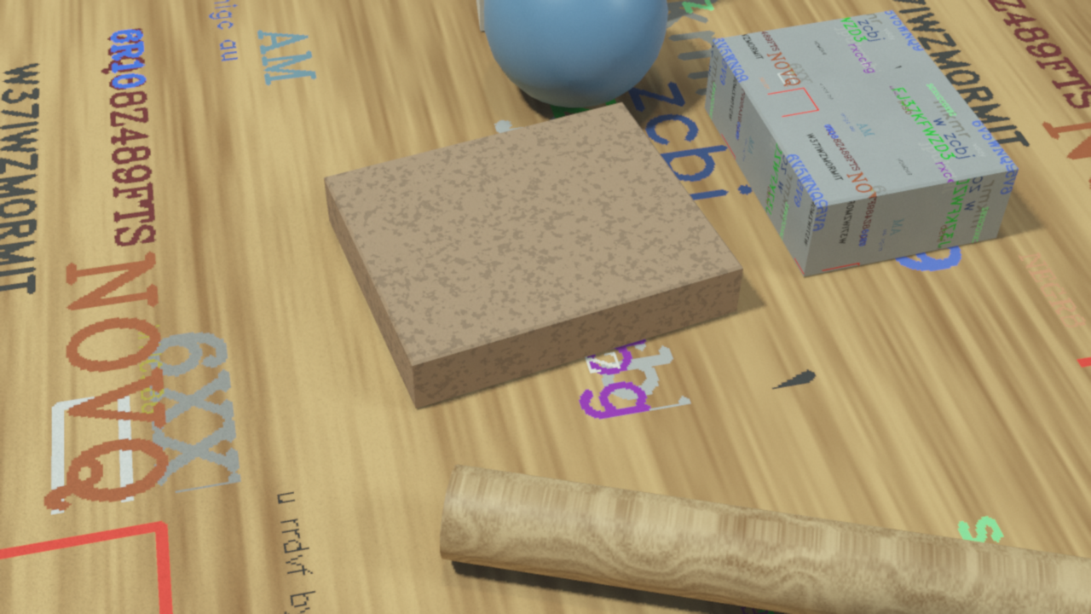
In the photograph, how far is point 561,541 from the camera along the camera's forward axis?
35.6 centimetres

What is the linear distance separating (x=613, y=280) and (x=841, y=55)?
127 millimetres

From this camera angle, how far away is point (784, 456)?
0.40 m

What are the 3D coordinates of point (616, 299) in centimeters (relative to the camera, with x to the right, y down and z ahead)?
(2.1, -0.2, 41.6)

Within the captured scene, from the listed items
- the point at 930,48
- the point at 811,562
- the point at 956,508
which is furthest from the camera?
the point at 930,48

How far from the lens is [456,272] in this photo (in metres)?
0.42

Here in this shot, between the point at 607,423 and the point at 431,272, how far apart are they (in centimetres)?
6.9

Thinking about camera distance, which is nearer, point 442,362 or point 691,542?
point 691,542

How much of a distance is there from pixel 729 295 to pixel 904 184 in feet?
0.21

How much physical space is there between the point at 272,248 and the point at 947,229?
0.708 ft

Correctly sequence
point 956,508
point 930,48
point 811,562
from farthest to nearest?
point 930,48 > point 956,508 > point 811,562

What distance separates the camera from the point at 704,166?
0.49 metres

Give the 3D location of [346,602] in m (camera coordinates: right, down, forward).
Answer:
(-0.051, 0.076, 0.367)

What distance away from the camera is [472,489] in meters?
0.36

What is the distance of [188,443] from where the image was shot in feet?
1.32

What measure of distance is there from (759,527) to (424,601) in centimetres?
8.8

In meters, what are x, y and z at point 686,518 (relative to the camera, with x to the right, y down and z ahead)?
(0.035, 0.053, 0.356)

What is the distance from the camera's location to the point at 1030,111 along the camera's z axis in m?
0.51

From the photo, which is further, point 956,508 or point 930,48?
point 930,48

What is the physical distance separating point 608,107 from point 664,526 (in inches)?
6.85

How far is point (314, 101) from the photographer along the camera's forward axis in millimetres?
511

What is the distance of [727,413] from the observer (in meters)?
0.41

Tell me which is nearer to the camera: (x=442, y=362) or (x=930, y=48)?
(x=442, y=362)
